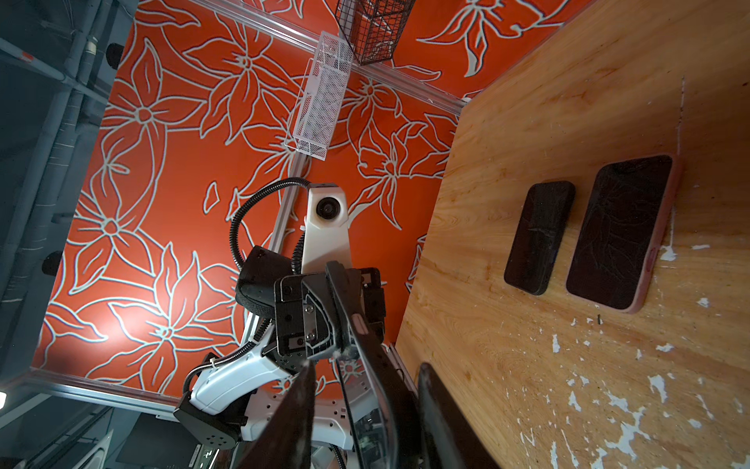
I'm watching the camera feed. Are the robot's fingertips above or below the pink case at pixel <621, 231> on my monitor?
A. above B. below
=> B. below
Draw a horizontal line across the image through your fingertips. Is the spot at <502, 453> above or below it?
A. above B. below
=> B. below
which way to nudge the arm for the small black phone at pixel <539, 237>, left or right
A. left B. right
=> B. right
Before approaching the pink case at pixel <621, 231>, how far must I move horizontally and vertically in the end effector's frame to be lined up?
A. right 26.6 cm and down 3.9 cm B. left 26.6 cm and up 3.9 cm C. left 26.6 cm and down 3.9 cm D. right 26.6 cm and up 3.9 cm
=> A. right 26.6 cm and down 3.9 cm
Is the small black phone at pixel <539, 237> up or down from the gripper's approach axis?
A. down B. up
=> A. down
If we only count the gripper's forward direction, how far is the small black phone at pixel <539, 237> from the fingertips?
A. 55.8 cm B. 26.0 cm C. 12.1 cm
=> B. 26.0 cm
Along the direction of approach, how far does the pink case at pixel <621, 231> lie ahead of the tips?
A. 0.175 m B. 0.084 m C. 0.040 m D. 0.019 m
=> A. 0.175 m
